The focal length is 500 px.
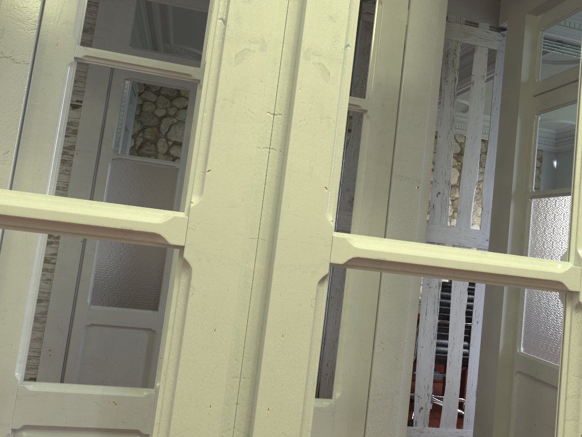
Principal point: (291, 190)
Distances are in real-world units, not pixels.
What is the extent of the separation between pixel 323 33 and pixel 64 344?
2632 millimetres

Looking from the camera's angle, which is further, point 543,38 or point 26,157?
point 543,38

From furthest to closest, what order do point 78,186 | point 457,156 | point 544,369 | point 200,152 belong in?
1. point 457,156
2. point 78,186
3. point 544,369
4. point 200,152

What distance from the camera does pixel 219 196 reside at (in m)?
0.56

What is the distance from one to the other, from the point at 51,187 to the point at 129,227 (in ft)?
3.01

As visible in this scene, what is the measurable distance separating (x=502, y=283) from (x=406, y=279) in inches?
34.4

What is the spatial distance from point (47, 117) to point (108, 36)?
1703 mm

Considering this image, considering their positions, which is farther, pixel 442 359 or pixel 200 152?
pixel 442 359

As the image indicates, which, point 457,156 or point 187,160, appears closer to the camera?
point 187,160

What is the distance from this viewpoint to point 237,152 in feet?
1.86

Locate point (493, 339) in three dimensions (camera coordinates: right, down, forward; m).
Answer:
(1.14, 0.84, 2.84)

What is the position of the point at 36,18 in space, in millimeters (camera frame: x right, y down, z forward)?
(-674, -454, 1331)

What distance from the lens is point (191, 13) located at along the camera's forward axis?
297 cm

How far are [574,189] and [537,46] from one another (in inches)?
104

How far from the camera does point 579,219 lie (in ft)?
2.19

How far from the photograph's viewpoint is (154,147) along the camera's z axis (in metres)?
2.87

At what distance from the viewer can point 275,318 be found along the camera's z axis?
1.85ft

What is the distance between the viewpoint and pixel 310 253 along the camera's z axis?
58cm

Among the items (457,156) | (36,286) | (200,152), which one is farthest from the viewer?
(457,156)

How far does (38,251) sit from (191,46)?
1.93m

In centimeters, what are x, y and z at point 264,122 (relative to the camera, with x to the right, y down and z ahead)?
(-3, -8, 60)

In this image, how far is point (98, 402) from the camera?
131cm

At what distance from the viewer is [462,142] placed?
6.50 metres
